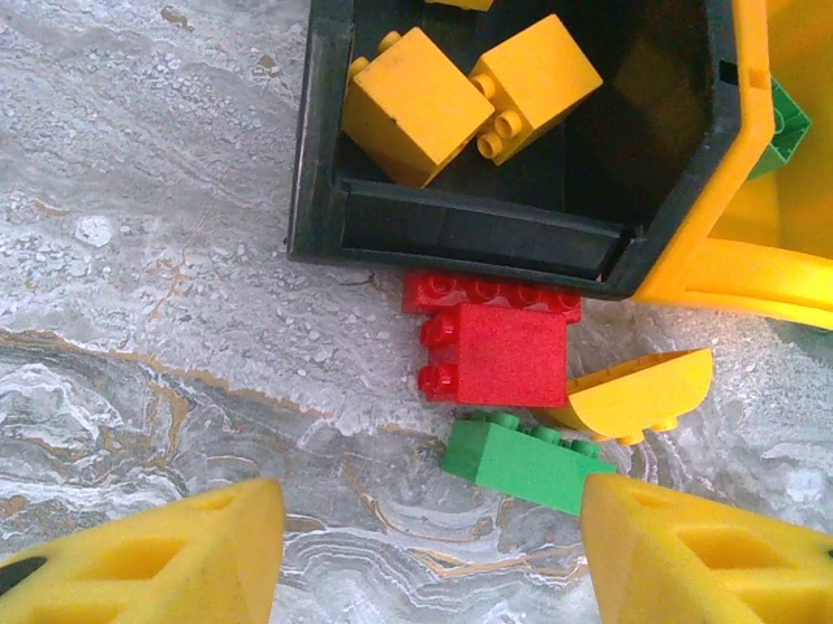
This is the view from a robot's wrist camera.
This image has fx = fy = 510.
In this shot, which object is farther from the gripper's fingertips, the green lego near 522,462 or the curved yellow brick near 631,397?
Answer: The curved yellow brick
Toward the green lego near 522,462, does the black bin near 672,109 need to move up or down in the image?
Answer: Down
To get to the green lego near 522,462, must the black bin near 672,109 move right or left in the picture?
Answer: Left
